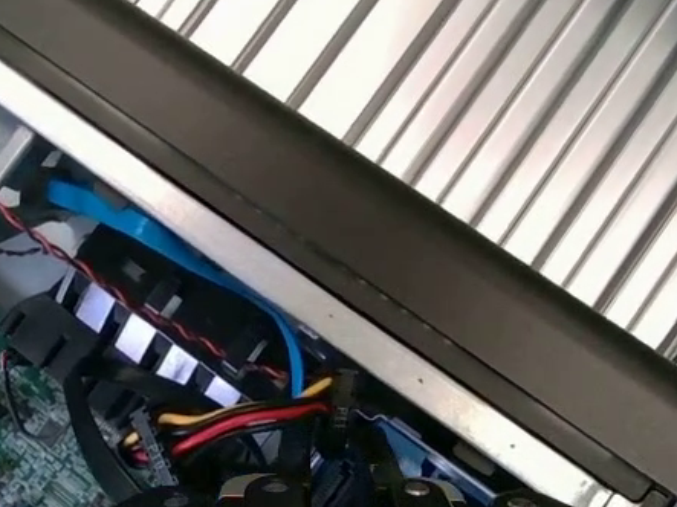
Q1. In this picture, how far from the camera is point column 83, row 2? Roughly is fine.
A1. 17 cm.

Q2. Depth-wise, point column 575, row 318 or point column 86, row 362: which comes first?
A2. The closer one is point column 575, row 318.

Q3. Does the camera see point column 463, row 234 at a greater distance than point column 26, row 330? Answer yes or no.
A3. No

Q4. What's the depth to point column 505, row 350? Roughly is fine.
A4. Maybe 16 cm.

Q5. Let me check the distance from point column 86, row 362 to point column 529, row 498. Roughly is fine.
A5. Roughly 19 cm in a straight line.

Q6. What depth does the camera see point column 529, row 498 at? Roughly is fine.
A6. That's 11 cm.

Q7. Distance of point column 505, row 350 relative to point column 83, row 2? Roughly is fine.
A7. It's about 15 cm.

